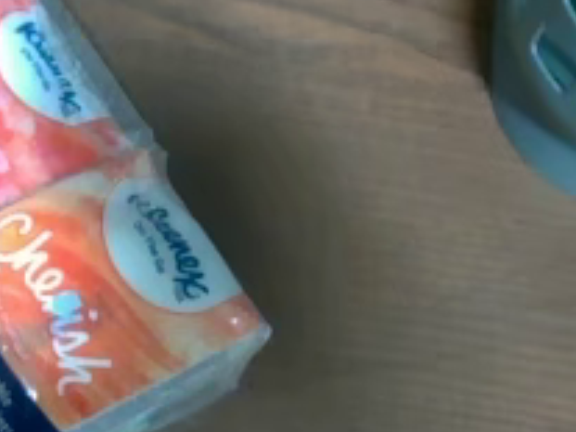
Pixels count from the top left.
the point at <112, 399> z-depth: 190 millimeters.
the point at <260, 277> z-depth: 266 millimeters.
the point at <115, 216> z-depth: 201 millimeters.
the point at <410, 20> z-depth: 315 millimeters.
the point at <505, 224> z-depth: 293 millimeters.
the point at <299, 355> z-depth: 260 millimeters.
